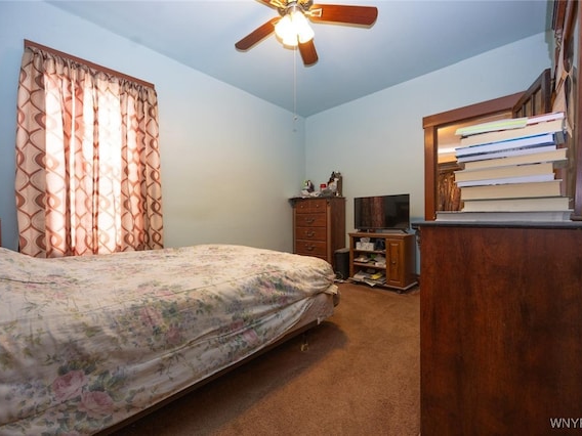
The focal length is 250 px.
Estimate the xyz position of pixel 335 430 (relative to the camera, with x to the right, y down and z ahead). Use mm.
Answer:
(181, 875, 1033)

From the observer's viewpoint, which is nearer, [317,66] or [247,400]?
[247,400]

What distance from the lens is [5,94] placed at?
5.85ft

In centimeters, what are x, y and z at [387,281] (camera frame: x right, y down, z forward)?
(111, 74, 291)

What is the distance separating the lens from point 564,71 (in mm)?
1240

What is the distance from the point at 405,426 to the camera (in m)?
1.06

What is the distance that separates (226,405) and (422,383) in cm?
89

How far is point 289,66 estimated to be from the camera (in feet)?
9.28

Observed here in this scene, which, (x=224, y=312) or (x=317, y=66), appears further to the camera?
(x=317, y=66)

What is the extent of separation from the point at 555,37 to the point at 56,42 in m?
3.74

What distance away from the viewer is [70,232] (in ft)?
6.45

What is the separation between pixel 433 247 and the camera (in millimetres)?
748

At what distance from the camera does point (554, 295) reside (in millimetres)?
606

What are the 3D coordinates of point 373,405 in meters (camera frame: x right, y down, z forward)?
(0.38, 0.87, 1.17)

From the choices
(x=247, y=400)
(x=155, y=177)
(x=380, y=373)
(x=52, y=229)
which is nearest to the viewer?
(x=247, y=400)

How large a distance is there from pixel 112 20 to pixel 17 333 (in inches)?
103

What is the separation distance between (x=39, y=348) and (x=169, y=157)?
2351mm

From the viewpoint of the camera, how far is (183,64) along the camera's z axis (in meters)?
2.78

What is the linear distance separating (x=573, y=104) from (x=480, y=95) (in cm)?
225

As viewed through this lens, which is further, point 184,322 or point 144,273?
point 144,273

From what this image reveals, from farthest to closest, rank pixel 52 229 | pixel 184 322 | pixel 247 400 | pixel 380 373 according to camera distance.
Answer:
pixel 52 229, pixel 380 373, pixel 247 400, pixel 184 322

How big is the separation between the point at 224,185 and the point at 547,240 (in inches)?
119

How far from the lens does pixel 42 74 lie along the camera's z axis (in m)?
1.87
